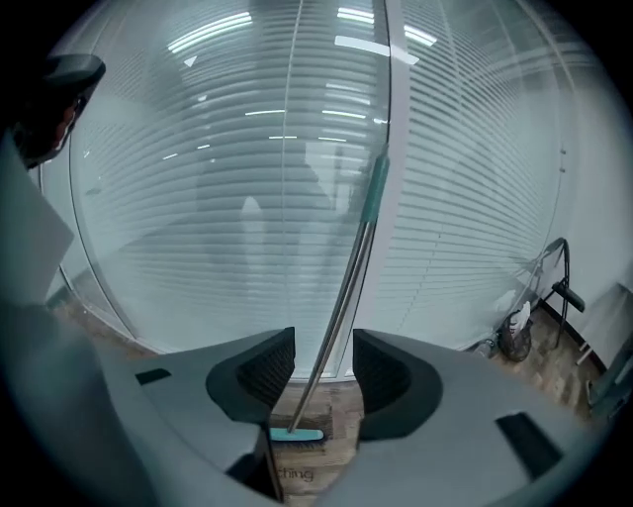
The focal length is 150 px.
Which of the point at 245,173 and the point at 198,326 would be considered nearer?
the point at 245,173

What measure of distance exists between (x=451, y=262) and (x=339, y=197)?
11.67 inches

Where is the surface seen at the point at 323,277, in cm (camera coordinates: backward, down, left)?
(-28.7, 4.5, -1.2)

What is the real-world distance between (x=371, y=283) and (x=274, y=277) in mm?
194

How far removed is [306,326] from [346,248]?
0.224 meters

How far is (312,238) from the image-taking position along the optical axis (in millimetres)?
252

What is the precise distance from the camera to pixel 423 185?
205mm

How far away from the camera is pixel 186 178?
18.9cm

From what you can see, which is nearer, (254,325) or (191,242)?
(191,242)

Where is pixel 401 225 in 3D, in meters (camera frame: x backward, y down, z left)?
(-0.238, -0.051, -0.145)

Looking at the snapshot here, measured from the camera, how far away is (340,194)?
219mm

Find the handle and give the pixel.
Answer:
(345, 288)

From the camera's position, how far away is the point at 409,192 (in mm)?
212

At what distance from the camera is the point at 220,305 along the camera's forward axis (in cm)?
32.1

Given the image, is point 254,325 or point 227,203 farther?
point 254,325

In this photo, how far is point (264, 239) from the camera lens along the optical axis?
0.251 m

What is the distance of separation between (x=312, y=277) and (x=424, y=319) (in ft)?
1.149

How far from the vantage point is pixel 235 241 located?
249mm
